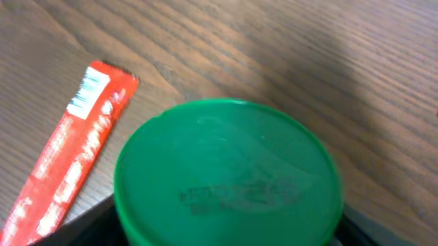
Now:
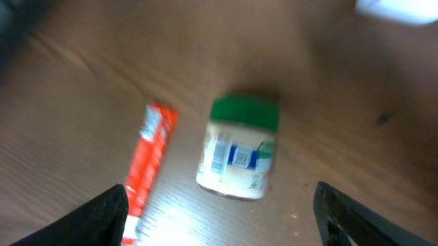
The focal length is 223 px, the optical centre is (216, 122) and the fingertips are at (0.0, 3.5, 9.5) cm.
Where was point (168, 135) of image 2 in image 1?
[115, 112]
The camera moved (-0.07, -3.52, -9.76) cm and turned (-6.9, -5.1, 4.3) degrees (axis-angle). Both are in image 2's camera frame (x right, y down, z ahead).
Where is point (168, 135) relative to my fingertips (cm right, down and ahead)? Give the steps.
Match in image 1: (115, 112)
Lens distortion: small
Without the rotation = (115, 112) rotated by (6.9, 5.1, -4.3) degrees = (136, 92)
Disparity in y = 92 - 135 = -43 px
Pixels from centre = 92 - 122 = -30 px
Depth = (focal length * move down - pixels from centre * move ahead) / disparity = (223 * (-3.52) - (-30) * (-9.76)) / (-43) = (-784.96 - 292.8) / (-43) = -1077.76 / (-43) = 25.1 cm
Right of the camera = (x - centre x) * depth / focal length = (168 - 216) * 25.1 / 223 = -5.4 cm
Down from the camera = (y - centre y) * depth / focal length = (135 - 122) * 25.1 / 223 = 1.5 cm
Offset = (right, down, depth) - fingertips = (-5.4, 1.5, 25.1) - (0.0, 3.5, 9.5) = (-5.4, -2.0, 15.6) cm
Would closing now pinch that exact spot? no
